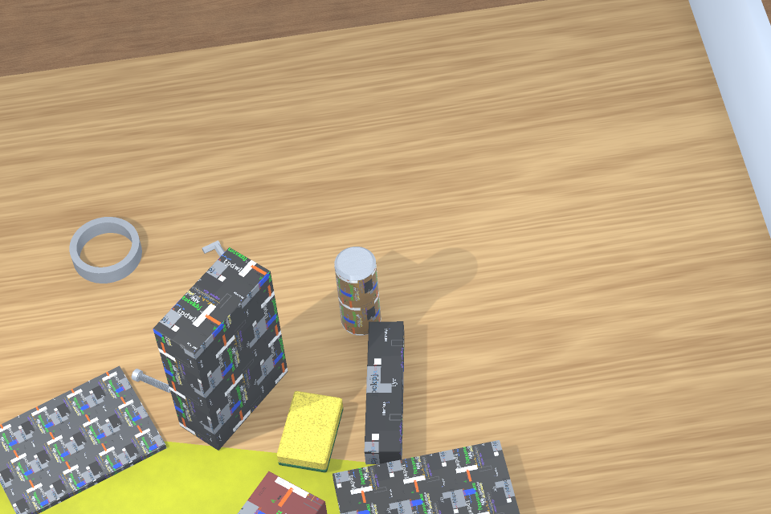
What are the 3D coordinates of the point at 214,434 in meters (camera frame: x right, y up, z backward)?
(-0.213, -0.221, -2.189)

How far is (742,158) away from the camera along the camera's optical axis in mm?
2461

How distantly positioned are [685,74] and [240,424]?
847 millimetres

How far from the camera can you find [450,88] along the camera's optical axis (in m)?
2.563

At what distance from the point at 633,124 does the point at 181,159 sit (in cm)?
64.7

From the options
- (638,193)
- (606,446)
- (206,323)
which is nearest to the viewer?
(206,323)

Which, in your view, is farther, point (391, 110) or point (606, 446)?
point (391, 110)

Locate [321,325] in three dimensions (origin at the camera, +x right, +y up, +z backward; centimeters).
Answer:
(-8.5, -9.1, -232.9)

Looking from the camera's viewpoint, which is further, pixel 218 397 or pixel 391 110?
pixel 391 110

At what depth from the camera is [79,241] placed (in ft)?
7.904

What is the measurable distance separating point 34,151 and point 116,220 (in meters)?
0.203

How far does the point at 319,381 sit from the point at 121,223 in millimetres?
372

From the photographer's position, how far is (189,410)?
2184 mm

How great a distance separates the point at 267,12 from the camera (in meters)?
3.767

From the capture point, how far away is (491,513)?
213.0 cm

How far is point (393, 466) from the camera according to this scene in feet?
7.137

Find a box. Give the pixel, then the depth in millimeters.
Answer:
(222,348), 2095 millimeters

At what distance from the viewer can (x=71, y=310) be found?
2.364 metres
